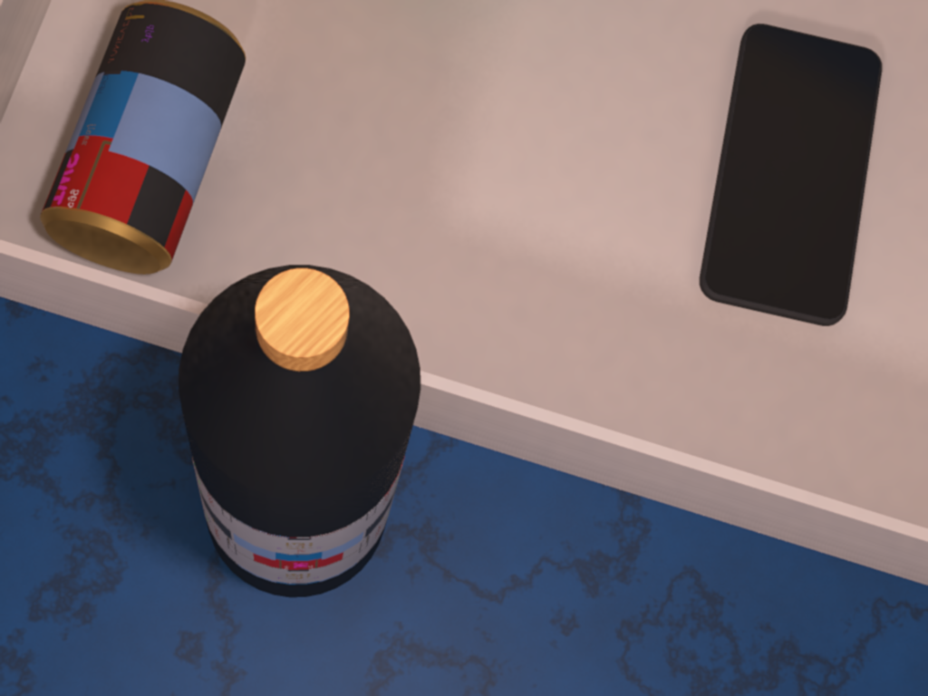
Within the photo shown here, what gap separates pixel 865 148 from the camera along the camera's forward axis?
94.0cm

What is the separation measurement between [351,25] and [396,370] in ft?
1.182

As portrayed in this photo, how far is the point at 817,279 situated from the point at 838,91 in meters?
0.108

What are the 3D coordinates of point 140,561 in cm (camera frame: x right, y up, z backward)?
(-15.5, -10.2, -85.3)

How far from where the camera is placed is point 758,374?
907 millimetres

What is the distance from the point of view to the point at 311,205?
2.986ft

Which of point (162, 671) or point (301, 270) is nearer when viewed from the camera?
point (301, 270)

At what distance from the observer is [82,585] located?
33.33 inches

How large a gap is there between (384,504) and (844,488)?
0.274m

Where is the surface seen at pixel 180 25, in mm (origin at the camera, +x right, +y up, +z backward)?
(-137, 156, -860)

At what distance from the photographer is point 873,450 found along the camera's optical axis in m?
0.901

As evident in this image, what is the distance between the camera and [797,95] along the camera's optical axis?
945 millimetres

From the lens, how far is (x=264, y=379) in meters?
0.595

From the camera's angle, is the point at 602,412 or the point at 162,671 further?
the point at 602,412

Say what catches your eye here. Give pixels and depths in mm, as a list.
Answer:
- phone (792, 176): 932 mm
- bottle (298, 423): 605 mm

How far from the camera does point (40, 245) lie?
89.0cm

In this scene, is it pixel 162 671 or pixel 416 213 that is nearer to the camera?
pixel 162 671

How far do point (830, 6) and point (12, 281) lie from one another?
46.1 centimetres
